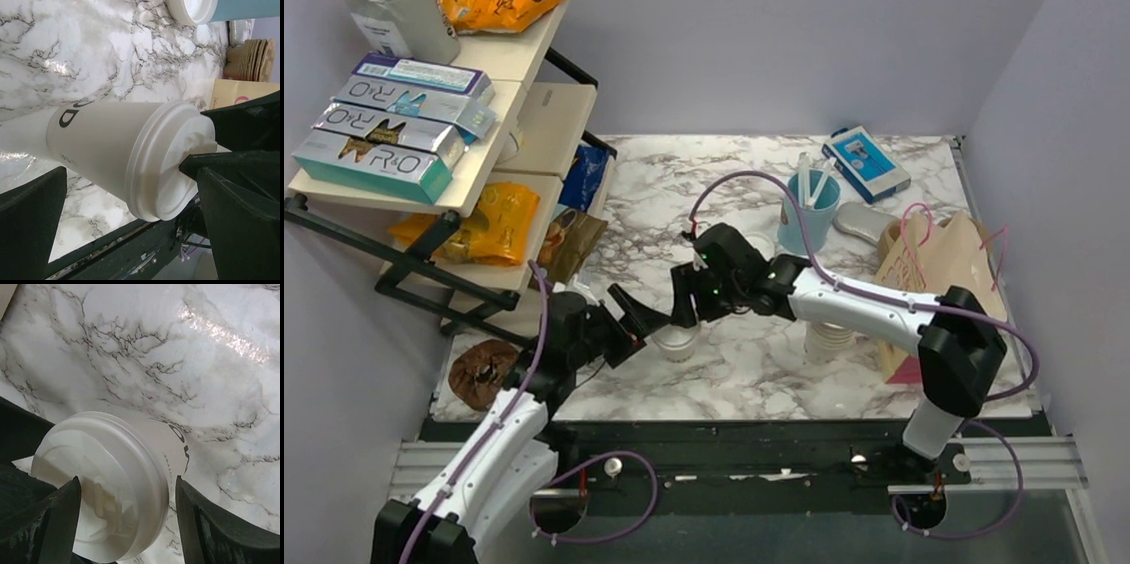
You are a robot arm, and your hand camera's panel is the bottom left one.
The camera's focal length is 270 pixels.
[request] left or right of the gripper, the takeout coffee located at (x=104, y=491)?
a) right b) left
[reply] b) left
